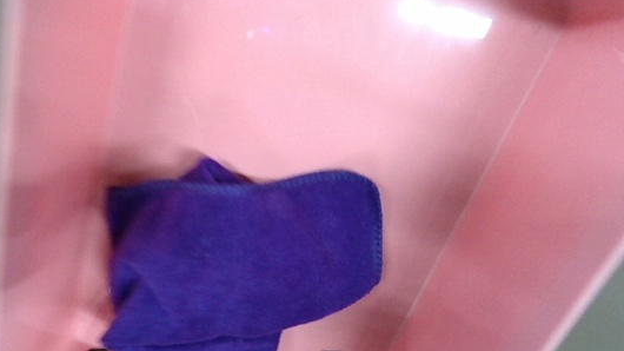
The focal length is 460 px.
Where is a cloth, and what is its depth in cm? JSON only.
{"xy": [241, 265], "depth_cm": 26.5}
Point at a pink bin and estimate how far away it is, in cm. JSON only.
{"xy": [483, 213], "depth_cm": 26.1}
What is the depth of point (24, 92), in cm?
16.7
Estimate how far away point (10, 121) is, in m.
0.17
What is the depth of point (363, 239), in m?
0.28
